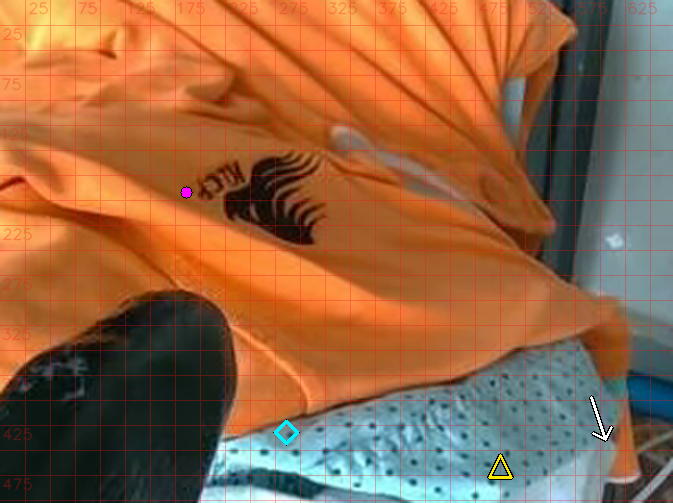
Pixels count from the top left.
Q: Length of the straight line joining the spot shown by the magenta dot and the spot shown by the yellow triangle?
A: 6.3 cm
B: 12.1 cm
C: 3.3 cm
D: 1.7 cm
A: B: 12.1 cm
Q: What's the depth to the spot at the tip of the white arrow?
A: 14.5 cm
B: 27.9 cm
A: B: 27.9 cm
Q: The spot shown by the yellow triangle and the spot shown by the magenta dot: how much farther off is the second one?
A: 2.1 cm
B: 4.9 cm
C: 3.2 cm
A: B: 4.9 cm
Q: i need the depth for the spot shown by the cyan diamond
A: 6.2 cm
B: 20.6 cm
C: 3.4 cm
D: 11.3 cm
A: B: 20.6 cm
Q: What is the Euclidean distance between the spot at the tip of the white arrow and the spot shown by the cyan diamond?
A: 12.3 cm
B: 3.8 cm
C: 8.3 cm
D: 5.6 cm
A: A: 12.3 cm
